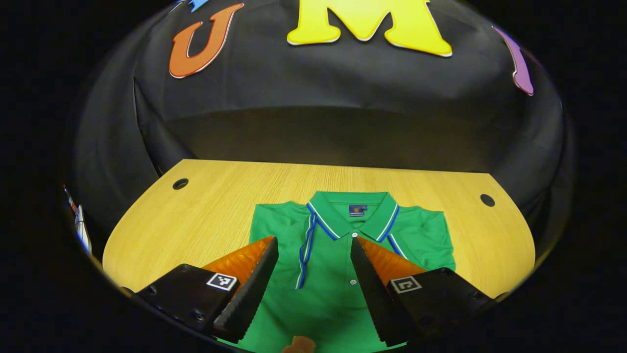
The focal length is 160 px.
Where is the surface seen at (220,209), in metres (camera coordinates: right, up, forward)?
(-0.185, -0.069, 0.270)

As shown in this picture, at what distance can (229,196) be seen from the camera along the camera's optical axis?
11.94 inches

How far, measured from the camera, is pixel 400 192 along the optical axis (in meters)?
0.30

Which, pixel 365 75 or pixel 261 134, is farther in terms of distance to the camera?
pixel 261 134

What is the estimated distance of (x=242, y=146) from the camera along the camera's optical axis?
0.36 m

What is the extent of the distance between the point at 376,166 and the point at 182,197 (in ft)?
1.64

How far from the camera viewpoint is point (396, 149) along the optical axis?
314 mm

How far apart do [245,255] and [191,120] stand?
1.401 feet

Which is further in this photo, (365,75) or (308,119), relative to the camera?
(308,119)

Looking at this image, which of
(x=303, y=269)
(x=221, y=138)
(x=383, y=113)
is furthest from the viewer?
(x=221, y=138)

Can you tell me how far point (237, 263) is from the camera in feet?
0.28

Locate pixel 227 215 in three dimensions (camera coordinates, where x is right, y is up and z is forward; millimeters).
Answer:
(-162, -78, 258)

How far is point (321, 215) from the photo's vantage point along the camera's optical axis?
24.6 centimetres

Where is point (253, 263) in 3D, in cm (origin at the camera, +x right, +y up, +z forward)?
(-4.1, -6.6, 8.9)

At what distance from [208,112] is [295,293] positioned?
0.45m

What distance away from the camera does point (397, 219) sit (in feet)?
0.76

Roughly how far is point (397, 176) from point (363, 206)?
158 millimetres

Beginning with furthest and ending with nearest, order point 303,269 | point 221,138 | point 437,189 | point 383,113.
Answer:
point 221,138 > point 437,189 > point 383,113 > point 303,269

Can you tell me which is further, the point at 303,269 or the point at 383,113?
the point at 383,113

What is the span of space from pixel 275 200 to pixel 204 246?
0.17 metres

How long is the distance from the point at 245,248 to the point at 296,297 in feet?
0.35

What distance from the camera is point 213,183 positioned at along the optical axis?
0.34 metres

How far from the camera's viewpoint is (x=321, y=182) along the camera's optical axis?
339 mm
